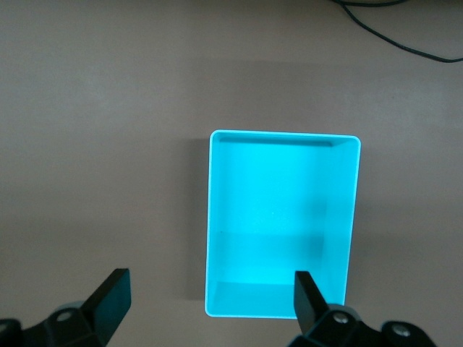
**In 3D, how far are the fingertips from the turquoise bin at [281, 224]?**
Estimated at 417 mm.

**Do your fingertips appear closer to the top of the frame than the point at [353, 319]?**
Yes.

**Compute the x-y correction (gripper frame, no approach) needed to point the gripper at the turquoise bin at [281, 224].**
Go 112 mm right and 87 mm down.

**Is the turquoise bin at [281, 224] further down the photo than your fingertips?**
No.

